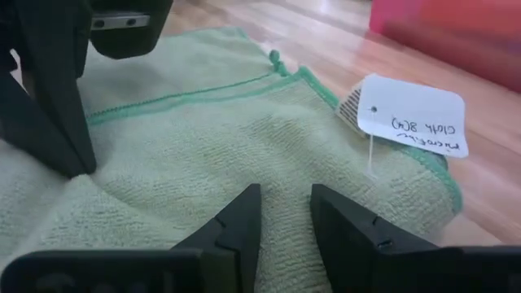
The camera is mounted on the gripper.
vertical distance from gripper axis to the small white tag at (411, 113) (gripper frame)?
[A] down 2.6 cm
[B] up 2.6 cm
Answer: B
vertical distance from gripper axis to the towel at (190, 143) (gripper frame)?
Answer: up 1.1 cm
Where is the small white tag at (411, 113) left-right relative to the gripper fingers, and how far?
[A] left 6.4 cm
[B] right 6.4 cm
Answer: B
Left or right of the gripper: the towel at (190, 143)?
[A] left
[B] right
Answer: A
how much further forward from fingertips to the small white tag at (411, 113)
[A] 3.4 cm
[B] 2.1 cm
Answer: A
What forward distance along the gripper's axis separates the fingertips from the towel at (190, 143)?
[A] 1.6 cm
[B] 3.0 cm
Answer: B
